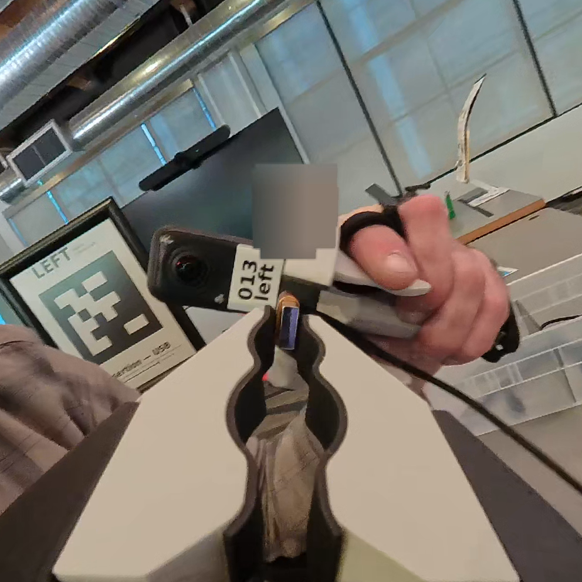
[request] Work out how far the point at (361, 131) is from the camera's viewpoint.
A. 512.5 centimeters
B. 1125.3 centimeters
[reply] A
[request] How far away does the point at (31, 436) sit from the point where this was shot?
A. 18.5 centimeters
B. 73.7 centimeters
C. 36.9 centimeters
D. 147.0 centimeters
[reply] C
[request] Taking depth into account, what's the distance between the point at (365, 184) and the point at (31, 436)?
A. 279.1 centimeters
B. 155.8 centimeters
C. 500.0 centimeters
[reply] C
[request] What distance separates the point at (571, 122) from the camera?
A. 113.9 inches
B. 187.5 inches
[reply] B
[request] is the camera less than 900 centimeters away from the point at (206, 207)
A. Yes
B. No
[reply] A
